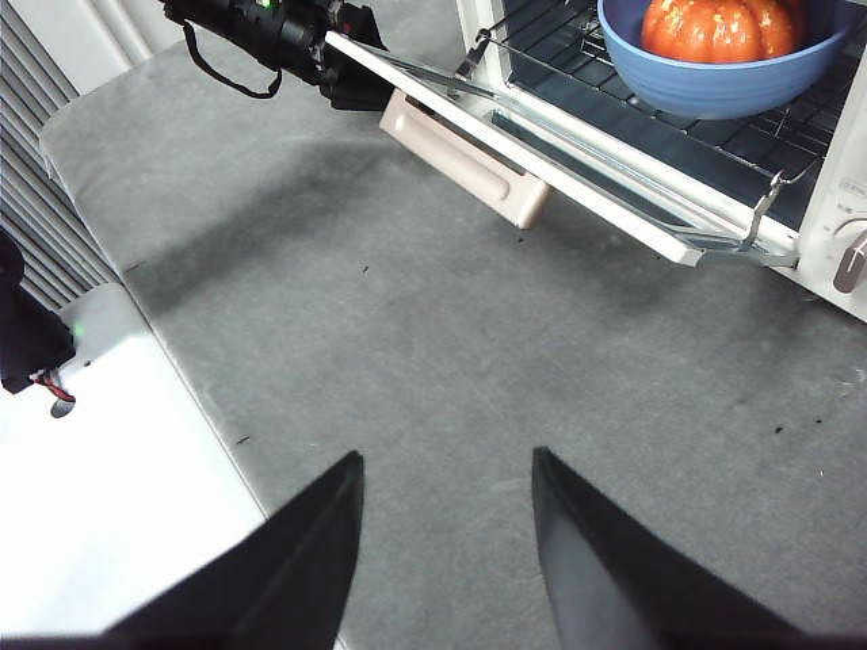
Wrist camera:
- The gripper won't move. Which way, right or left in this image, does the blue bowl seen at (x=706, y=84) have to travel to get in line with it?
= left
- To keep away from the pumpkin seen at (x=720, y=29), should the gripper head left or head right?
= left
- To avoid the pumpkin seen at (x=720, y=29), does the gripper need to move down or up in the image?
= down
